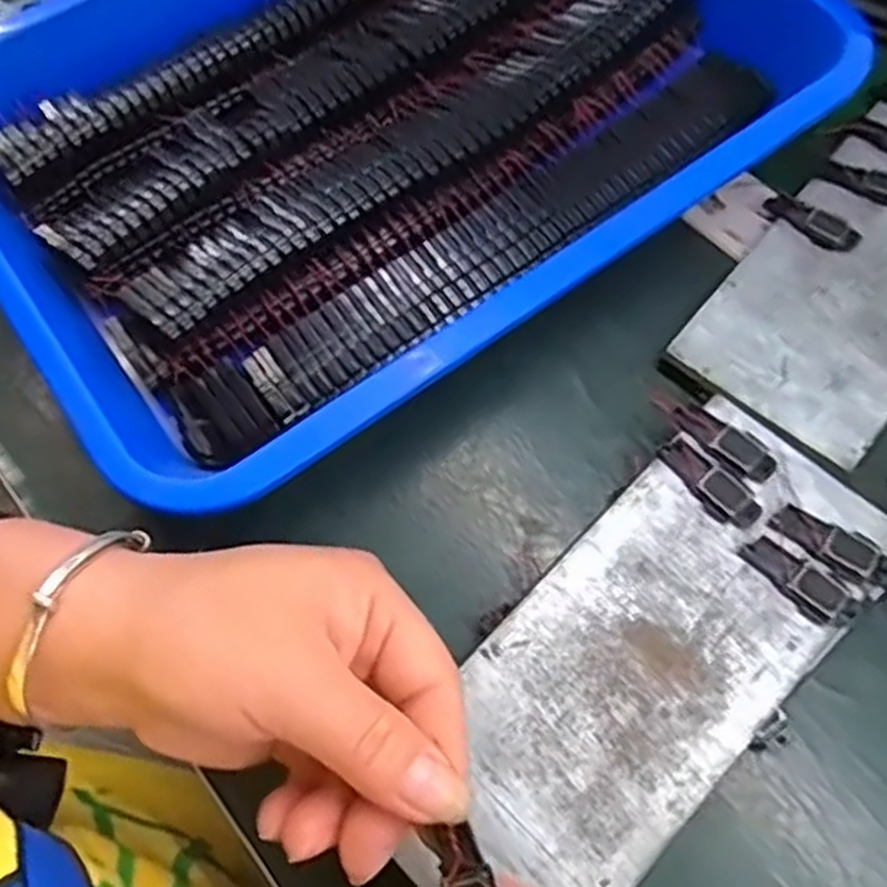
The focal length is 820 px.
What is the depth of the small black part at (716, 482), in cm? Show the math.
Edge pixels: (669, 440), (753, 524)
True size ~ 4.2 cm
Size in pixels = sqrt((753 - 669)**2 + (524 - 440)**2) = 119 px
Distance from the camera = focal length * true size / size in pixels = 820 * 4.2 / 119 = 28.9 cm
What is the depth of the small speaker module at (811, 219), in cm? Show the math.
Edge pixels: (763, 201), (857, 245)
True size ~ 4.4 cm
Size in pixels = sqrt((857 - 763)**2 + (245 - 201)**2) = 104 px
Distance from the camera = focal length * true size / size in pixels = 820 * 4.4 / 104 = 34.7 cm
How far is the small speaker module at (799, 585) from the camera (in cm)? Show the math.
Edge pixels: (749, 542), (849, 619)
True size ~ 4.2 cm
Size in pixels = sqrt((849 - 749)**2 + (619 - 542)**2) = 126 px
Distance from the camera = focal length * true size / size in pixels = 820 * 4.2 / 126 = 27.3 cm
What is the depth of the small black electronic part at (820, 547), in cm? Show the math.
Edge pixels: (776, 512), (879, 571)
True size ~ 4.0 cm
Size in pixels = sqrt((879 - 776)**2 + (571 - 512)**2) = 119 px
Distance from the camera = focal length * true size / size in pixels = 820 * 4.0 / 119 = 27.6 cm
